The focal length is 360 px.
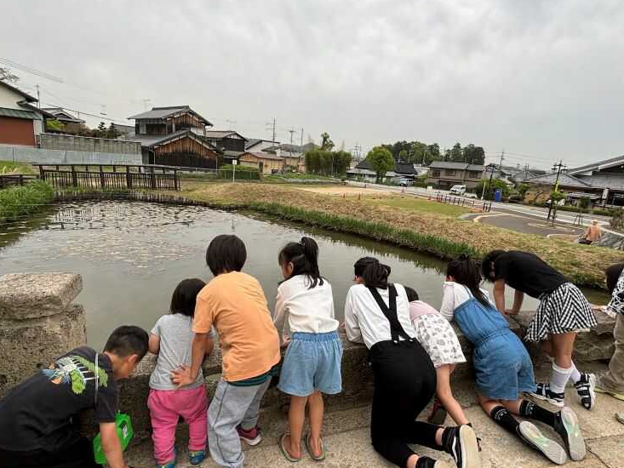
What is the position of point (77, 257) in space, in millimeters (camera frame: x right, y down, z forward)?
(-5910, 597, 9198)

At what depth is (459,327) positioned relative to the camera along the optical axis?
8.65ft

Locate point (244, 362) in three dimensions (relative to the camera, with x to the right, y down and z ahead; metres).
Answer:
(-0.35, 0.68, 1.88)

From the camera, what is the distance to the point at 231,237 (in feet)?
7.09

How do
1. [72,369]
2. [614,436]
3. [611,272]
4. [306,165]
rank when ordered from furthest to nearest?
[306,165] → [611,272] → [614,436] → [72,369]

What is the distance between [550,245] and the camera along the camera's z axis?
12144 mm

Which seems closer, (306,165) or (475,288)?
(475,288)

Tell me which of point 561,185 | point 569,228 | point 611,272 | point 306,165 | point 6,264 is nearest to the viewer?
point 611,272

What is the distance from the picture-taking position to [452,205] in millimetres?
24726

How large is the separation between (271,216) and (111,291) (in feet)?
38.3

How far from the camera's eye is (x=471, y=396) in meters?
2.70

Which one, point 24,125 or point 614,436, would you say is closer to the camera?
point 614,436

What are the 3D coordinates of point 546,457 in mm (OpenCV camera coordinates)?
(1391, 1321, 2051)

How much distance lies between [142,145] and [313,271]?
110 ft

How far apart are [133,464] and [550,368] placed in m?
3.31

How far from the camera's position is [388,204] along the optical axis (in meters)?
21.7

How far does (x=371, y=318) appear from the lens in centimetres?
215

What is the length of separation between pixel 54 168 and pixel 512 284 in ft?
96.7

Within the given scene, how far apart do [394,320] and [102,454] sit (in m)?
1.69

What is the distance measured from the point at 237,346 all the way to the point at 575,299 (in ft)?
7.67

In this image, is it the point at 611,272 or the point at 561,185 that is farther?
the point at 561,185

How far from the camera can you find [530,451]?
214 cm

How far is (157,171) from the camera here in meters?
30.7
